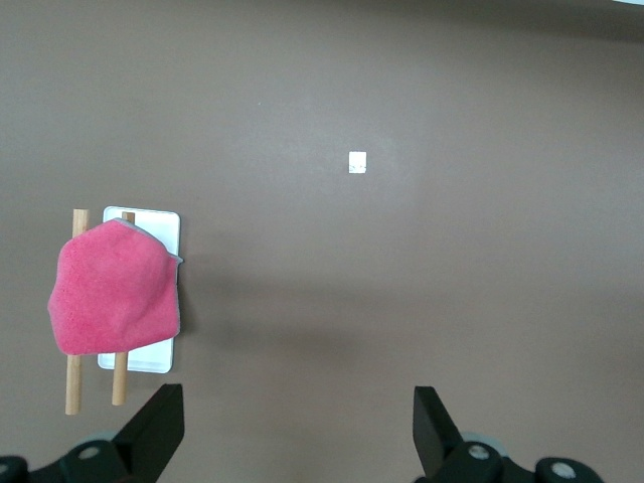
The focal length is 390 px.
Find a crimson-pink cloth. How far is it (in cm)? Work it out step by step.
Location: (113, 301)
Edges: (114, 219), (114, 351)
Apparent size = 351 - 219 = 132 px
True size ≈ 15.4 cm
Depth = focal length * true size / apparent size = 390 * 15.4 / 132 = 45.5 cm
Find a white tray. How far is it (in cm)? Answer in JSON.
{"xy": [153, 357], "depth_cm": 57.3}
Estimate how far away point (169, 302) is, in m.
0.515
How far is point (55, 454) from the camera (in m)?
0.589
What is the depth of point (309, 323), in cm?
58.3
